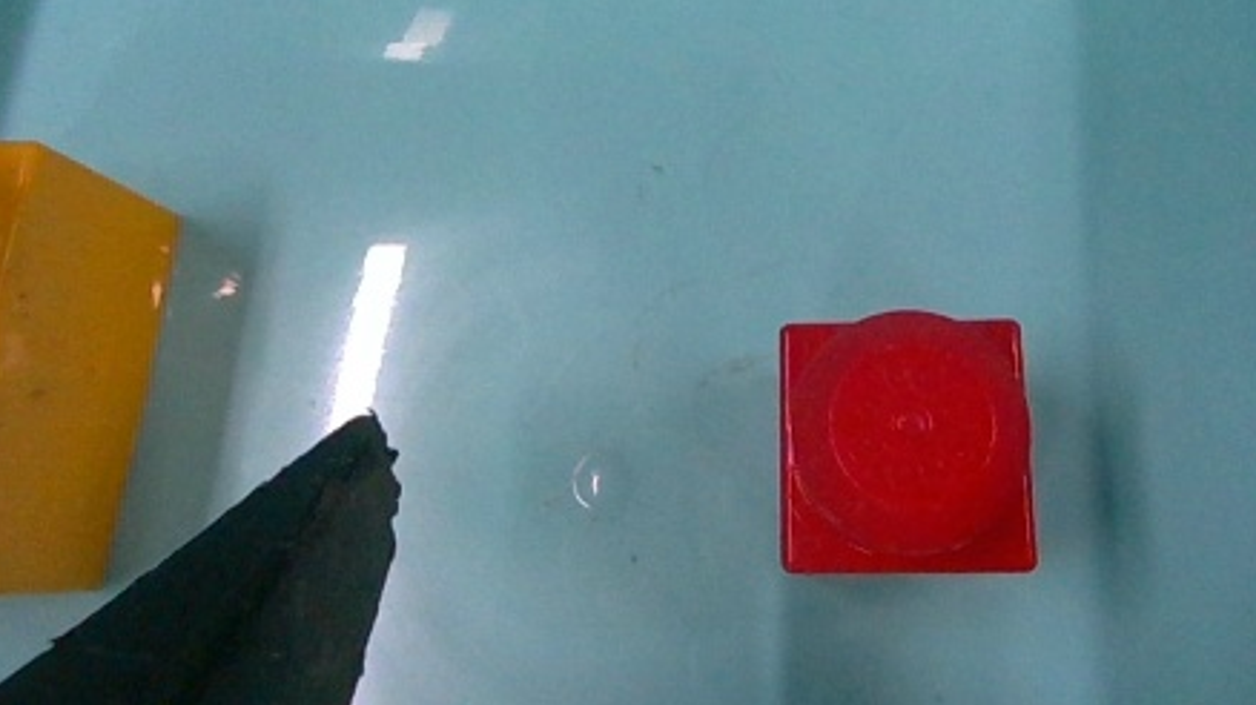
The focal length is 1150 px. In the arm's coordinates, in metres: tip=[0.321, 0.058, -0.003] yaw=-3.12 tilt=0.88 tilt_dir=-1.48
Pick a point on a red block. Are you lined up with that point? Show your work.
Red block: pixel (907, 422)
Going straight down, the gripper lands at: (864, 496)
Gap right in the picture ≈ 0.005 m
Gap up in the picture ≈ 0.009 m
Picture right, in the arm's axes = (cos(yaw), sin(yaw)) = (cos(-3.12), sin(-3.12)) = (-1.000, -0.022)
Picture up, in the arm's axes = (-sin(yaw), cos(yaw)) = (0.022, -1.000)
Move = gap right × picture right + gap up × picture up = 0.005 × (-1.000, -0.022) + 0.009 × (0.022, -1.000) = (-0.005, -0.009) m
Target = tip + move = (0.321, 0.058) + (-0.005, -0.009) = (0.316, 0.049) m
Distance to move = √((-0.005)² + (-0.009)²) = 0.010 m
Lined up (within 0.02 m)? 0.010 < 0.02, so yes
